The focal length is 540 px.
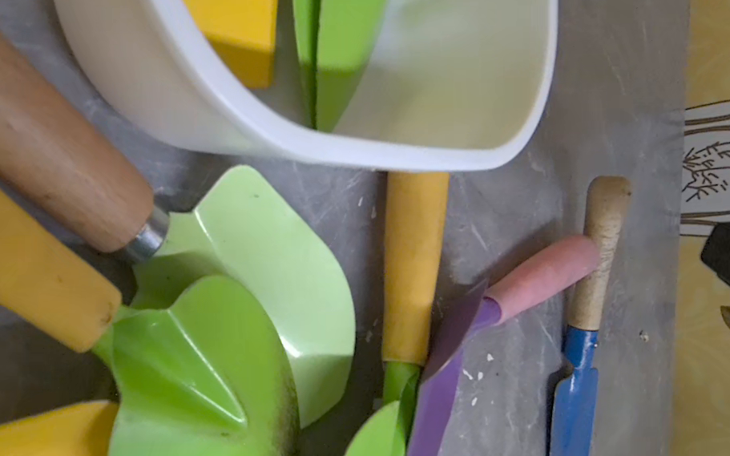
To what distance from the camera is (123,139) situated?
149mm

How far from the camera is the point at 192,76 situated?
9.7 cm

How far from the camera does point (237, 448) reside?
147 mm

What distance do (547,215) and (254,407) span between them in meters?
0.263

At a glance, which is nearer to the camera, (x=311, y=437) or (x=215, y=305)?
(x=215, y=305)

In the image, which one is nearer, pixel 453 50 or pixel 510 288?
pixel 453 50

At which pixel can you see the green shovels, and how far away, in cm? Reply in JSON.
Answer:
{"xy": [203, 425], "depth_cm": 13.5}

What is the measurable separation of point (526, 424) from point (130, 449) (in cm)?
28.1

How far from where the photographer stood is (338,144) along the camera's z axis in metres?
0.121

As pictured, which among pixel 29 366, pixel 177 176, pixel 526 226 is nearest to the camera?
pixel 29 366

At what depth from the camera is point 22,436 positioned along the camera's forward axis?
0.339ft

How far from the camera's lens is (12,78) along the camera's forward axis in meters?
0.100

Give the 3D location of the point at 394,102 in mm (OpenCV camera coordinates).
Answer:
(9, -46, 230)

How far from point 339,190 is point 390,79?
1.92 inches

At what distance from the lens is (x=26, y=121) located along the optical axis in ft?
0.339

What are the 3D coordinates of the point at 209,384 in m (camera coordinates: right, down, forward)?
(-0.043, 0.040, 0.139)

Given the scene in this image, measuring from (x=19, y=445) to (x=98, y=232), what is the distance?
0.051 metres

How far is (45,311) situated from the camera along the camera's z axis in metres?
0.104
